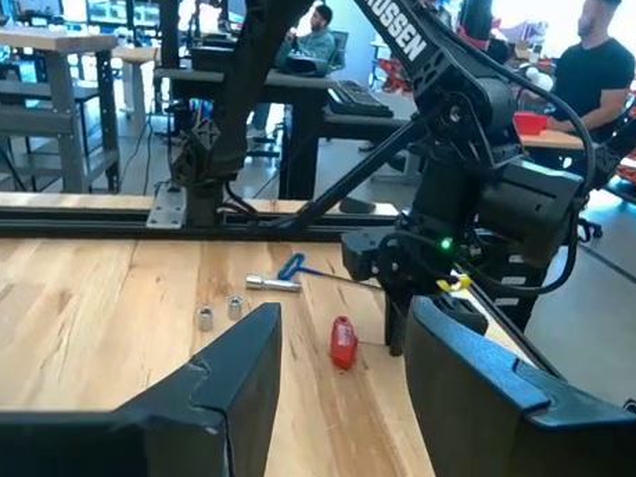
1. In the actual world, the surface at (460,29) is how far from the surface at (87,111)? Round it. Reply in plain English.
A string stretched from the surface at (460,29) to the surface at (87,111) would measure 203 centimeters.
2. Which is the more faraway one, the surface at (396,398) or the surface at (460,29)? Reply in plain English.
From the camera's viewpoint, the farther of the surface at (396,398) and the surface at (460,29) is the surface at (460,29).
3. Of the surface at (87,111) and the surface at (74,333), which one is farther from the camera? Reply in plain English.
Of the pair the surface at (74,333) and the surface at (87,111), the one farther out is the surface at (87,111).
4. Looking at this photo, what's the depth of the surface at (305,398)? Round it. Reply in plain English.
Seen from the camera, the surface at (305,398) lies at a depth of 40 centimeters.
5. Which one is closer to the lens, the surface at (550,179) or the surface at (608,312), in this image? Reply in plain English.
Out of the surface at (550,179) and the surface at (608,312), closest to the camera is the surface at (550,179).
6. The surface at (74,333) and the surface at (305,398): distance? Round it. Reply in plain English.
Straight-line distance, the surface at (74,333) to the surface at (305,398): 25 centimeters.
